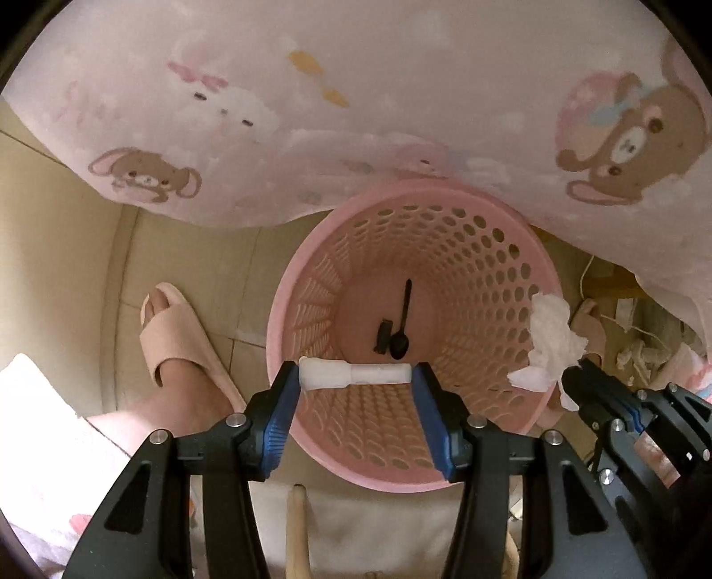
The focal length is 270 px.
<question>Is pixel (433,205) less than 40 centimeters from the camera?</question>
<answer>yes</answer>
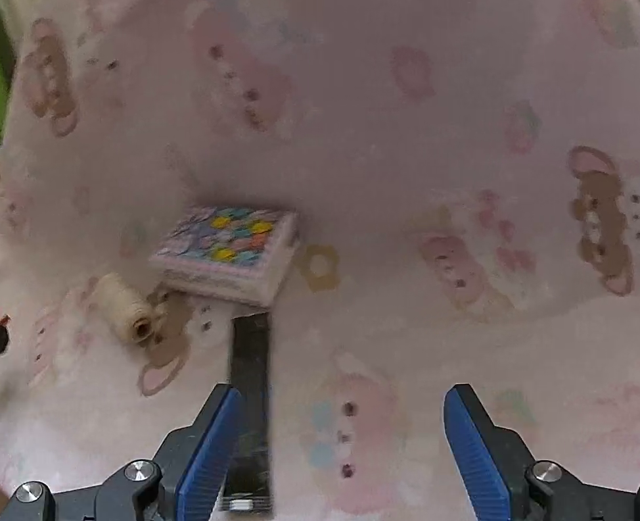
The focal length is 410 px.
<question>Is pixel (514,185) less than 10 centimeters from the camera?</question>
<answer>no</answer>
